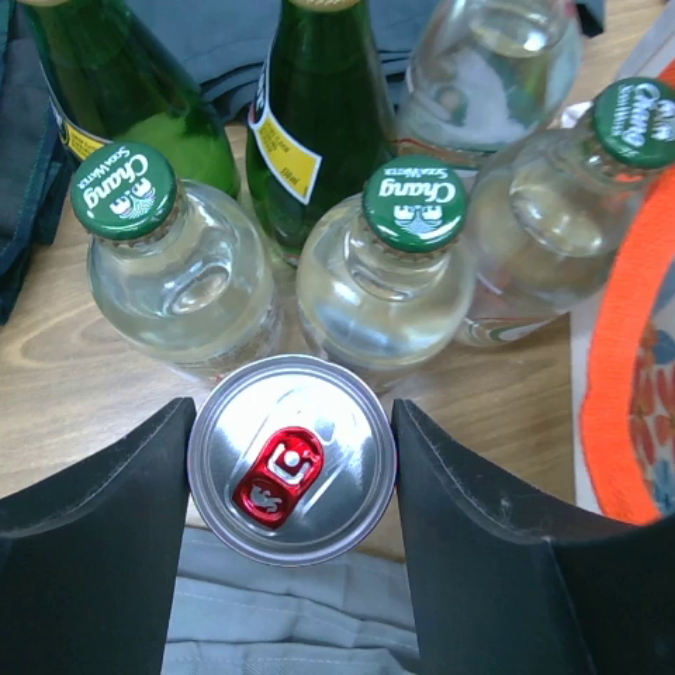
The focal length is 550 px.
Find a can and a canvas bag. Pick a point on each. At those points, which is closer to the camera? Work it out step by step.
Can: at (291, 453), depth ≈ 13.6 cm
Canvas bag: at (670, 376), depth ≈ 20.4 cm
Comparison: 13.6 < 20.4
Closer: can
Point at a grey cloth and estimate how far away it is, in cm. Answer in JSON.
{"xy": [248, 618], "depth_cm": 24.4}
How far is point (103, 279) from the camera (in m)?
0.170
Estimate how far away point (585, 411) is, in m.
0.190
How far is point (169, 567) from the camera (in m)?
0.119
